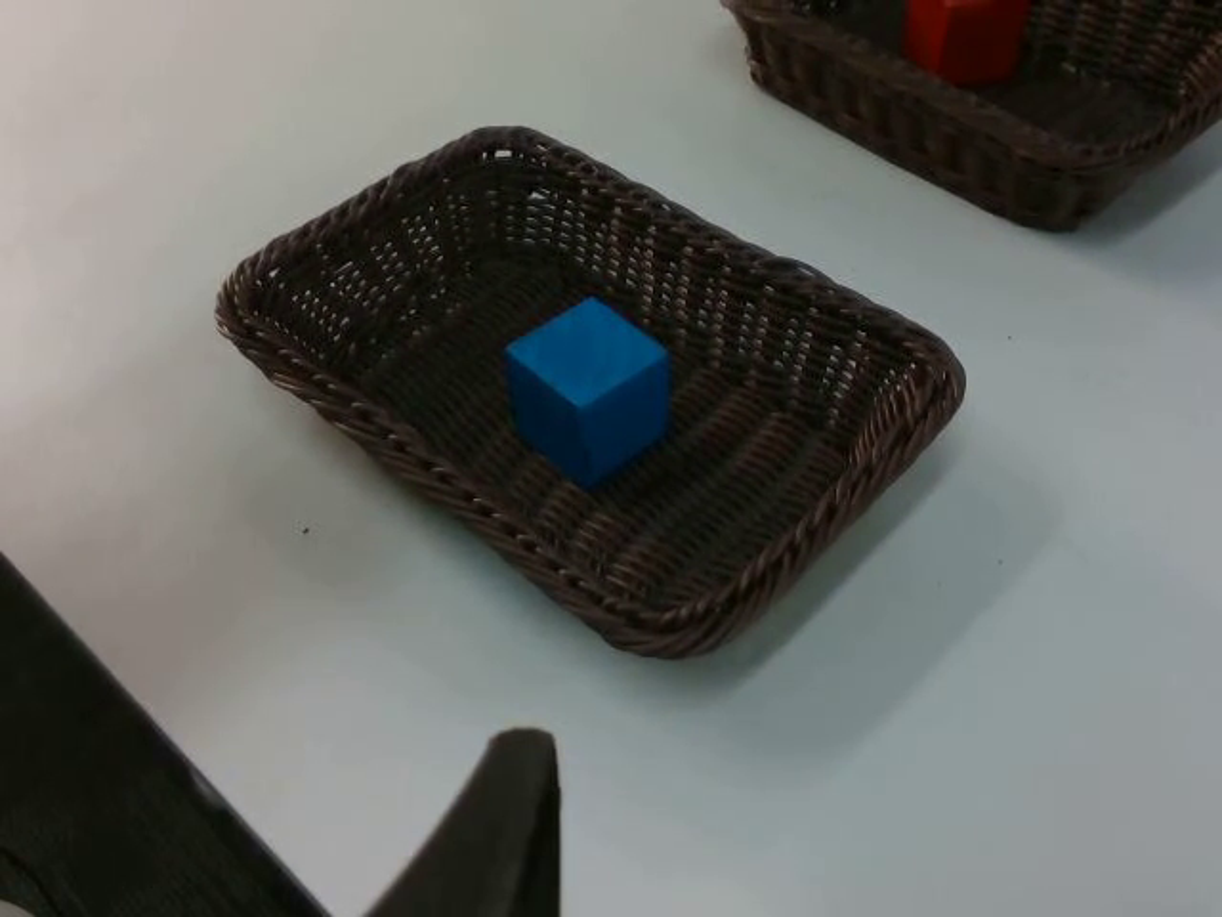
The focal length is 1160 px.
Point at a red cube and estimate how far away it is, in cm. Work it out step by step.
Position in the image: (965, 35)
Edges: (904, 43), (1020, 43)
Span in pixels = 1020 − 904 = 116 px
Actual span ≈ 6.5 cm
Distance from the camera = focal length × actual span ÷ span in pixels = 1160 × 6.5 ÷ 116 = 65.0 cm
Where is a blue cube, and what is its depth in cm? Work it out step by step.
Position in the image: (587, 388)
Edges: (547, 322), (634, 459)
Span in pixels = √((634 − 547)² + (459 − 322)²) = 162 px
Actual span ≈ 6.9 cm
Distance from the camera = focal length × actual span ÷ span in pixels = 1160 × 6.9 ÷ 162 = 49.4 cm
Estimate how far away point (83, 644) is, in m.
0.47
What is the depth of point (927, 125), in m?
0.61
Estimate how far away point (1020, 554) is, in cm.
47.8
